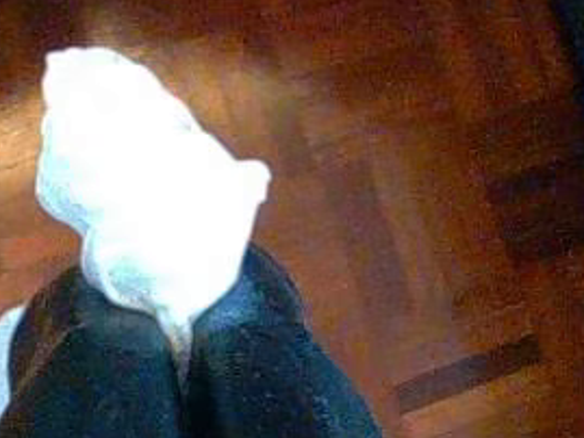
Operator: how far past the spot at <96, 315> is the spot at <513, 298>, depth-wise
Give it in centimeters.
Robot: It's 66.0cm farther away.
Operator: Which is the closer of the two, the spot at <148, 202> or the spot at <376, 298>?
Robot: It's the spot at <148, 202>.
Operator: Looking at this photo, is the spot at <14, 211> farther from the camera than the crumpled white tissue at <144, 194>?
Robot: Yes
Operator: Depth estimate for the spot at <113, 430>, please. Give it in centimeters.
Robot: About 6.0cm from the camera.
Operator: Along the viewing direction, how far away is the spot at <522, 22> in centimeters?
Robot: Looks like 73.3cm.
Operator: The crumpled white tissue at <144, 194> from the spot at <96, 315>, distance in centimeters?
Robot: ~1.3cm
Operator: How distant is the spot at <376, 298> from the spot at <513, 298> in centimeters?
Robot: It's about 11.3cm.
